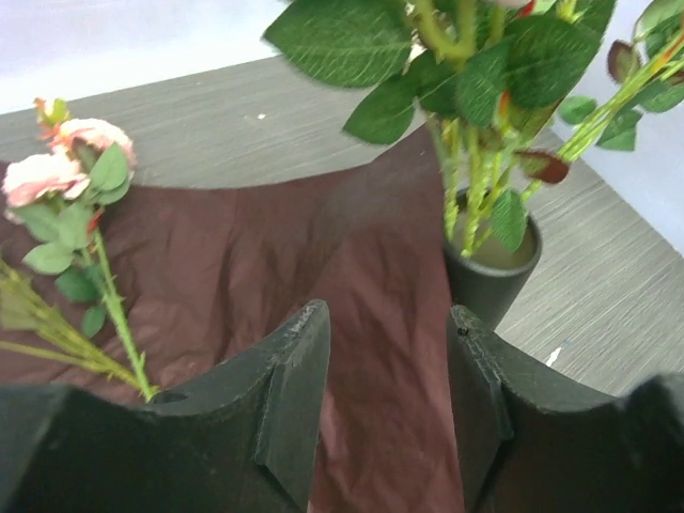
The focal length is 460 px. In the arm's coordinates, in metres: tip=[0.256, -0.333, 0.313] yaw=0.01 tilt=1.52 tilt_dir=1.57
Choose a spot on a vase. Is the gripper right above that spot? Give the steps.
Vase: pixel (488, 275)
Where the gripper would land: (307, 488)
Error right in the image ≈ 0.077 m
Error up in the image ≈ 0.077 m
Image right, in the arm's axes = (cos(yaw), sin(yaw)) = (cos(0.01), sin(0.01)) = (1.000, 0.010)
Image up, in the arm's axes = (-sin(yaw), cos(yaw)) = (-0.010, 1.000)
Move = error right × image right + error up × image up = 0.077 × (1.000, 0.010) + 0.077 × (-0.010, 1.000) = (0.076, 0.078) m
New position = tip + move = (0.256, -0.333) + (0.076, 0.078) = (0.332, -0.255) m
Length of the move = √(0.076² + 0.078²) = 0.109 m
Lined up (within 0.02 m)? 0.109 ≥ 0.02, so no
